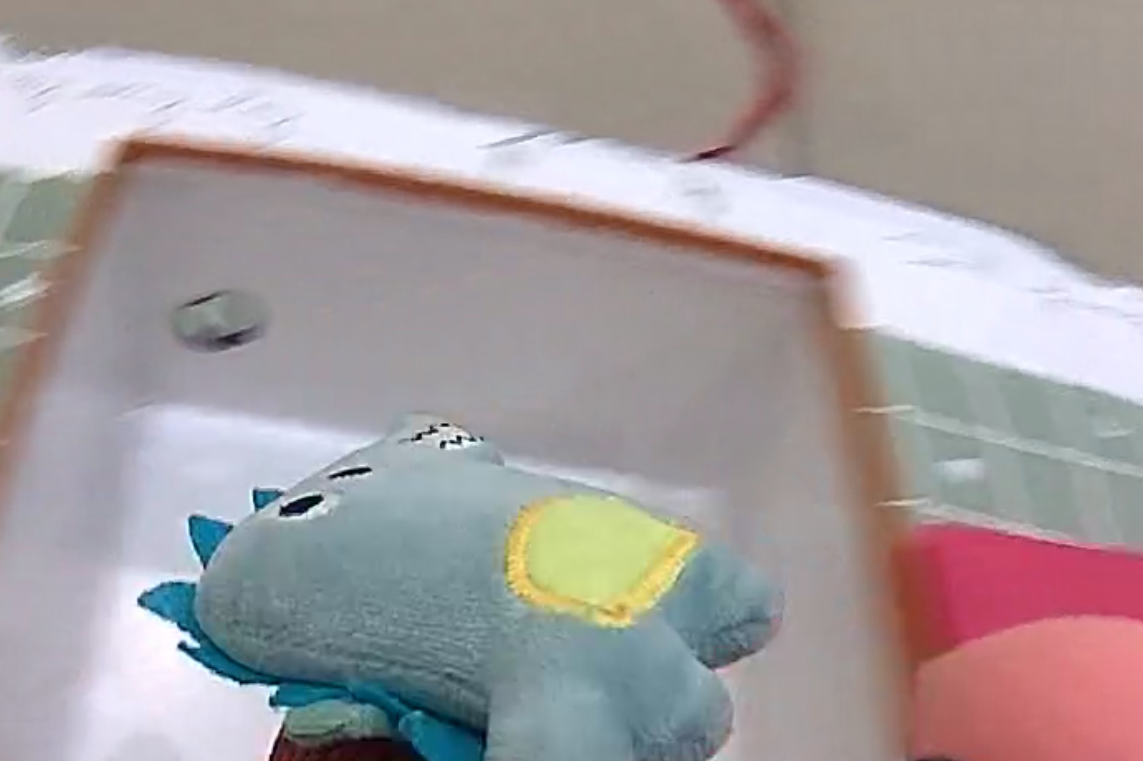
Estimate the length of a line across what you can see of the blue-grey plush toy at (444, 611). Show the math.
True size ≈ 6.1 cm
Edges: (247, 518), (721, 742)
Apparent size = sqrt((721 - 247)^2 + (742 - 518)^2) = 524 px
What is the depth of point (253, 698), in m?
0.35
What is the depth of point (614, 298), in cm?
35.4
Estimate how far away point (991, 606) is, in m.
0.27
